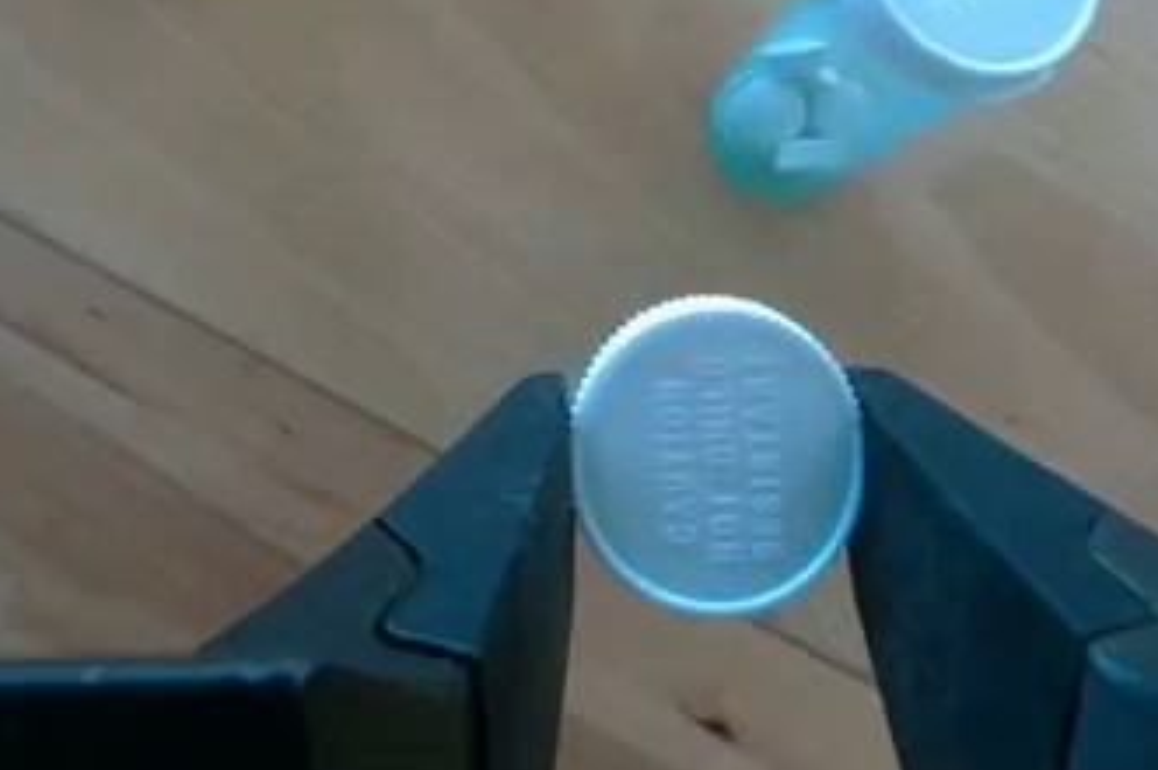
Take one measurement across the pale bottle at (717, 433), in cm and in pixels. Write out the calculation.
Physical span: about 2.7 cm
Edges: (717, 295), (717, 617)
Span in the image = 617 - 295 = 322 px
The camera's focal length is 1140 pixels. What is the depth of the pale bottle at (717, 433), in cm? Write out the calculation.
Distance from the camera = focal length * physical span / span in the image = 1140 * 2.7 / 322 = 9.6 cm
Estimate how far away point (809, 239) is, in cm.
17.0
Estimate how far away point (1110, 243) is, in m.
0.180
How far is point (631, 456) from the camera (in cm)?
9.7
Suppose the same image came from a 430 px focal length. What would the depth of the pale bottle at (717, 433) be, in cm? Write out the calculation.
Distance from the camera = focal length * physical span / span in the image = 430 * 2.7 / 322 = 3.6 cm
